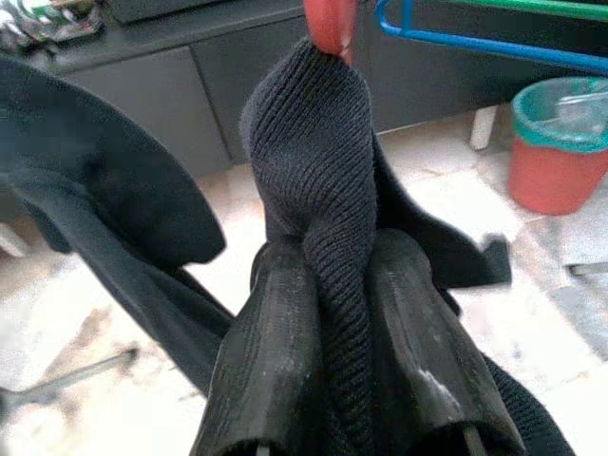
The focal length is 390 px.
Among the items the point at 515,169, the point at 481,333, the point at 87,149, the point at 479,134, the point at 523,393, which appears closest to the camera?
the point at 523,393

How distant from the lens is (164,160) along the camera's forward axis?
8.64 inches

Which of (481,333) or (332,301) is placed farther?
(481,333)

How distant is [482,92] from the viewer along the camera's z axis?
0.933 metres

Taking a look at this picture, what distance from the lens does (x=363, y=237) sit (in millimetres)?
75

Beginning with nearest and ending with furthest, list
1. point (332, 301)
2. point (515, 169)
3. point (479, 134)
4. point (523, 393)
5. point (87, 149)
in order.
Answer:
1. point (332, 301)
2. point (523, 393)
3. point (87, 149)
4. point (515, 169)
5. point (479, 134)

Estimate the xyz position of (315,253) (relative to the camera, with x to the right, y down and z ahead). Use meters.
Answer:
(0.001, 0.005, 0.073)

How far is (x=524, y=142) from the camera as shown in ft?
2.854

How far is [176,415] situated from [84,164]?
722 millimetres

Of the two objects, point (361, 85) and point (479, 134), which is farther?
point (479, 134)

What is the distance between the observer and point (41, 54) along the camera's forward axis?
0.809 metres

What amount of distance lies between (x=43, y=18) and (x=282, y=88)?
3.721 ft

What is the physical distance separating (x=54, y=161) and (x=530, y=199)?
3.357 feet

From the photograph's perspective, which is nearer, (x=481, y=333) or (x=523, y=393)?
(x=523, y=393)

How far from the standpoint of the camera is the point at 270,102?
0.074 metres

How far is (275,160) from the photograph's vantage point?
0.251 ft

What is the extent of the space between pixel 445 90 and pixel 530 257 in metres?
0.438

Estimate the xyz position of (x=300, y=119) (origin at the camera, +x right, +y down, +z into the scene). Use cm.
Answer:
(-0.2, -2.0, 7.4)

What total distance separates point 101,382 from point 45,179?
2.712 feet

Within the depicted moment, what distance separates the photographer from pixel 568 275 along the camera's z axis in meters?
0.843

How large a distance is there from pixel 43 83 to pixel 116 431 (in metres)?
0.798

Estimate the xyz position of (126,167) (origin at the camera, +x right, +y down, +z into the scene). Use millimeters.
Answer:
(-97, -30, 202)

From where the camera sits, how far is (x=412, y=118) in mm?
952
